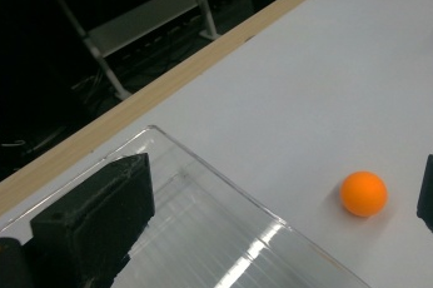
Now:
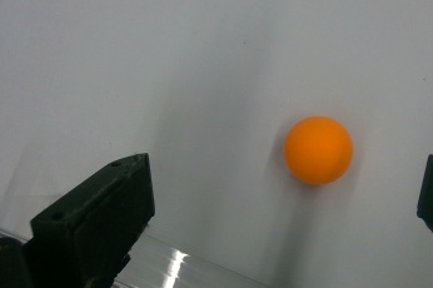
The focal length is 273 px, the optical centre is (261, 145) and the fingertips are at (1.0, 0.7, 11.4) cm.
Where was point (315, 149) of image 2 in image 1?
[361, 186]
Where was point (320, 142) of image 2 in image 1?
[366, 184]
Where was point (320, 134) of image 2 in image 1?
[367, 180]
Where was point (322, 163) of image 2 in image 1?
[364, 196]
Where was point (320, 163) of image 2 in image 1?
[363, 196]
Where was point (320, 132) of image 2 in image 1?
[367, 179]
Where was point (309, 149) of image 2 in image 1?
[358, 186]
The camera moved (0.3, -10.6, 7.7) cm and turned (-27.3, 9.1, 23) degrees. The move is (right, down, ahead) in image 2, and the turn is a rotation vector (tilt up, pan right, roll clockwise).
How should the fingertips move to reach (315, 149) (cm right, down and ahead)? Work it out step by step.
Match in image 1: (361, 186)
Lens distortion: small
Corrected for the turn = (361, 186) rotated by (27.3, -9.1, -23) degrees = (301, 21)
Shift in y = 21 - 149 = -128 px
Pixels from centre = 21 - 145 = -124 px
Depth = (focal length × move down - pixels from centre × move ahead) / shift = (273 × (-10.6) - (-124) × 7.7) / (-128) = (-2893.8 - (-954.8)) / (-128) = -1939 / (-128) = 15.1 cm
Right of the camera = (x - centre x) × depth / focal length = (315 - 261) × 15.1 / 273 = 3.0 cm
Down from the camera = (y - centre y) × depth / focal length = (149 - 145) × 15.1 / 273 = 0.2 cm
From the fingertips = (right, down, depth) - fingertips = (3.0, 0.2, 15.1) - (1.0, 0.7, 11.4) = (2.0, -0.5, 3.7) cm
Would closing now pinch that exact spot? no
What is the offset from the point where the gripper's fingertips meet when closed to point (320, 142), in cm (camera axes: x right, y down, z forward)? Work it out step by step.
Match in image 1: (366, 184)
Lens distortion: small
Corrected for the turn = (366, 184) rotated by (27.3, -9.1, -23) degrees = (306, 16)
Shift in y = 16 - 142 = -126 px
Pixels from centre = 16 - 145 = -129 px
Depth = (focal length × move down - pixels from centre × move ahead) / shift = (273 × (-10.6) - (-129) × 7.7) / (-126) = (-2893.8 - (-993.3)) / (-126) = -1900.5 / (-126) = 15.1 cm
Right of the camera = (x - centre x) × depth / focal length = (320 - 261) × 15.1 / 273 = 3.3 cm
Down from the camera = (y - centre y) × depth / focal length = (142 - 145) × 15.1 / 273 = -0.2 cm
From the fingertips = (right, down, depth) - fingertips = (3.3, -0.2, 15.1) - (1.0, 0.7, 11.4) = (2.3, -0.9, 3.7) cm
Would closing now pinch that exact spot? no
